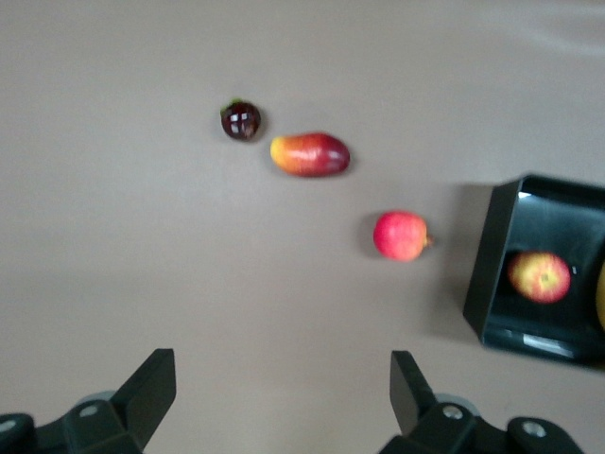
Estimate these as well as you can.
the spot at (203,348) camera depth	63.7 cm
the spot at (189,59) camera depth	59.5 cm
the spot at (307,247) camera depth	60.4 cm
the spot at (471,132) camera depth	56.8 cm
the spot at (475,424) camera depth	10.1 cm
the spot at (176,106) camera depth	60.3 cm
